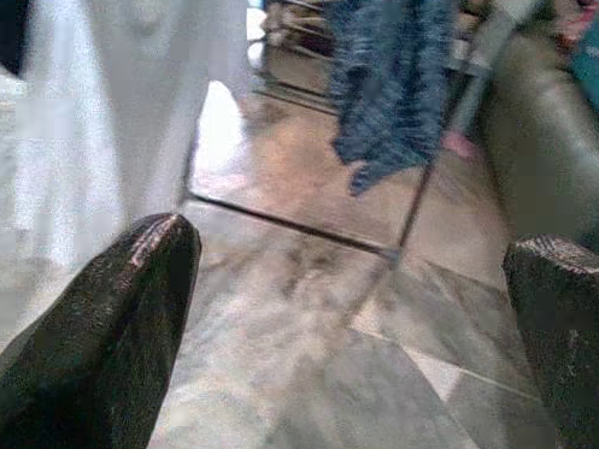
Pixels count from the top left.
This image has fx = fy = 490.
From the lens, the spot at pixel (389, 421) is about 92.0 cm away.
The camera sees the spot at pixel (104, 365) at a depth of 6.2 cm.
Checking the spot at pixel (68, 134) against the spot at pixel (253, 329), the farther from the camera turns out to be the spot at pixel (253, 329).
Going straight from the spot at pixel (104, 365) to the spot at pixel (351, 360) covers 98.7 cm.
